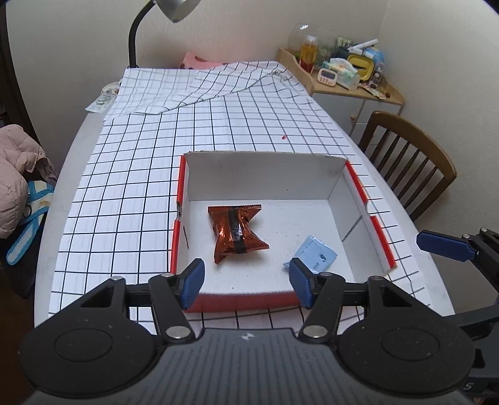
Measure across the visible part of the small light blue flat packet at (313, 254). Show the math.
True size ≈ 5.8 cm
Endpoints: (301, 244), (329, 266)
Apparent size = √((329 − 301)² + (266 − 244)²) = 36 px
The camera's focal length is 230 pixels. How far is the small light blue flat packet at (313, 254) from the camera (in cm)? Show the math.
Depth = focal length × true size / apparent size = 230 × 5.8 / 36 = 37.1 cm
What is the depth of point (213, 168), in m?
0.368
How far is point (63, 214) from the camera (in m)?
0.364
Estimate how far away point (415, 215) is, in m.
0.879
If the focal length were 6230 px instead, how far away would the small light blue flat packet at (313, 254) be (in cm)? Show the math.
Depth = focal length × true size / apparent size = 6230 × 5.8 / 36 = 1003.7 cm
